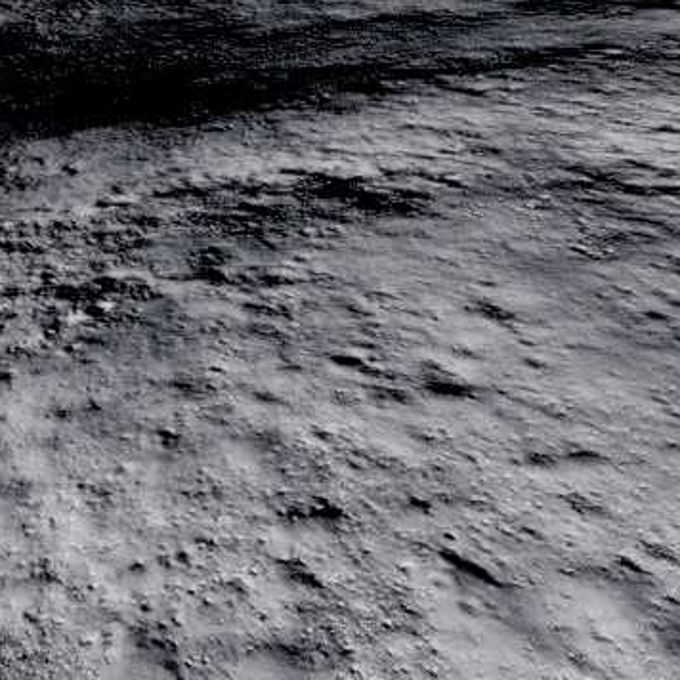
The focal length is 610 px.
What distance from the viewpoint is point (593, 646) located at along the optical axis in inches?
295

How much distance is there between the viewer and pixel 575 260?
15.6 meters

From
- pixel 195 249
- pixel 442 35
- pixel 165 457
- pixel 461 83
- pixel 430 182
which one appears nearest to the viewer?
pixel 165 457

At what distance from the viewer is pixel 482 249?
1679 centimetres

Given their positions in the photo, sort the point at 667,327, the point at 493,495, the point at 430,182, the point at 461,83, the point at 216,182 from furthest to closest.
1. the point at 461,83
2. the point at 216,182
3. the point at 430,182
4. the point at 667,327
5. the point at 493,495

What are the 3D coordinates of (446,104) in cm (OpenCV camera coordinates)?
(542, -1218, 3011)

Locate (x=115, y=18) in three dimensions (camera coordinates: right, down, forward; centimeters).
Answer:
(-2323, -3342, 5924)

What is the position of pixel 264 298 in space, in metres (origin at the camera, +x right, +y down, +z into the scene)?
(-1.99, -1.16, 16.01)

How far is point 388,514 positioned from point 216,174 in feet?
69.0

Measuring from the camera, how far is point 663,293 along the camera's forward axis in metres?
13.8

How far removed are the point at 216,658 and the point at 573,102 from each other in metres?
27.8

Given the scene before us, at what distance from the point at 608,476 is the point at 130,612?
704 cm

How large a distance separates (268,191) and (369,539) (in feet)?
56.5

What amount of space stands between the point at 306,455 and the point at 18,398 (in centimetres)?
706

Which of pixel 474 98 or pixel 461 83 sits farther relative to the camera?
pixel 461 83

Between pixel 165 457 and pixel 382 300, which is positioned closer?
pixel 165 457

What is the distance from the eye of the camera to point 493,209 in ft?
62.2

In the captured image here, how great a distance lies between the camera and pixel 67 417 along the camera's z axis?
12584mm

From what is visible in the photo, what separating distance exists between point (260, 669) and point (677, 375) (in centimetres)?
865

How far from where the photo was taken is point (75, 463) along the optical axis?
11276 millimetres

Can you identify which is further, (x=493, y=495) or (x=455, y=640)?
(x=493, y=495)

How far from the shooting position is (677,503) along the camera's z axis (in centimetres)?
906

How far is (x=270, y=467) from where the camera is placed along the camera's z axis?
10568 millimetres
